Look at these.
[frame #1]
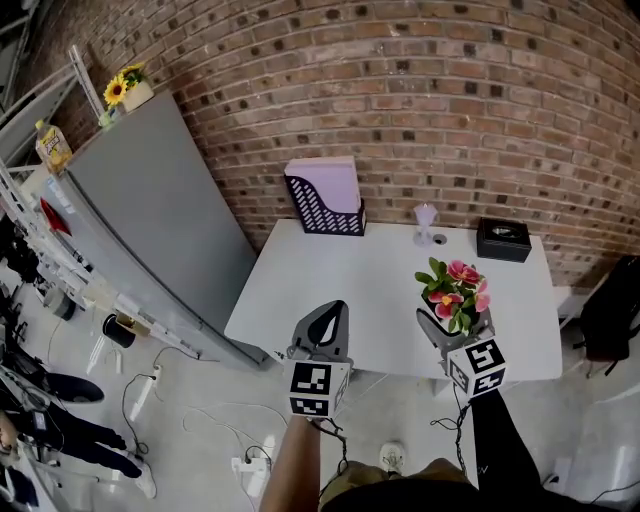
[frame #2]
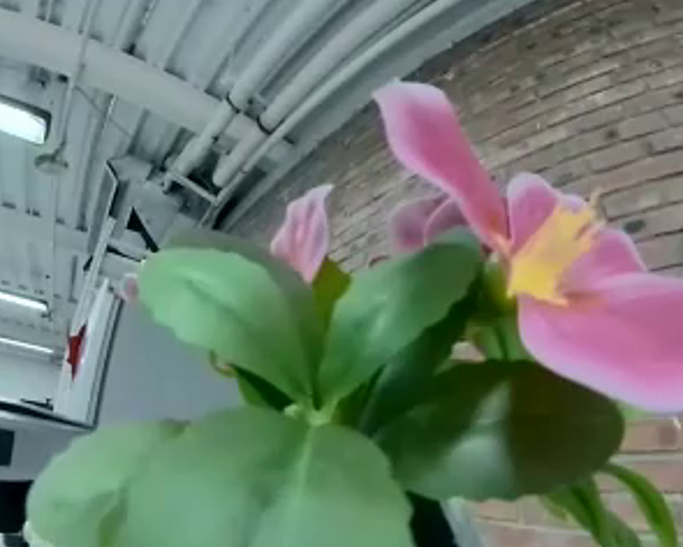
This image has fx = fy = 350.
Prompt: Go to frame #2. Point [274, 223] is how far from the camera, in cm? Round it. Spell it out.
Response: one hundred seventy-four centimetres

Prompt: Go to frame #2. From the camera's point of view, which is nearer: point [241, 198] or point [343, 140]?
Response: point [343, 140]

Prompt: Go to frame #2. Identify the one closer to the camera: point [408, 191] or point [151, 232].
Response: point [408, 191]

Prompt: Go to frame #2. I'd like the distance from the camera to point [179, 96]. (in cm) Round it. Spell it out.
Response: one hundred seventy-two centimetres

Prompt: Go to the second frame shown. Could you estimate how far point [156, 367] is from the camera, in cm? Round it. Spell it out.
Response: eighty-three centimetres

